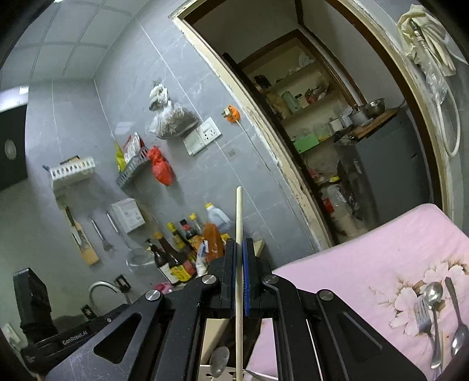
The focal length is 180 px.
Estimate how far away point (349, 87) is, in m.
1.249
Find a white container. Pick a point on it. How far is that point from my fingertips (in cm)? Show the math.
Where the fingertips would meet: at (237, 247), depth ≈ 12.9 cm
White container: at (217, 217), depth ≈ 72.3 cm
Forward = object depth - fingertip depth = 72.3 - 12.9 = 59.4 cm
Right of the fingertips ≈ -7.4 cm
Down from the fingertips ≈ 4.3 cm
Distance = √(forward² + right² + down²) = √(59.4² + (-7.4)² + 4.3²) = 60.0 cm
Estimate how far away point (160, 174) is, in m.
0.755
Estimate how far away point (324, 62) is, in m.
1.270
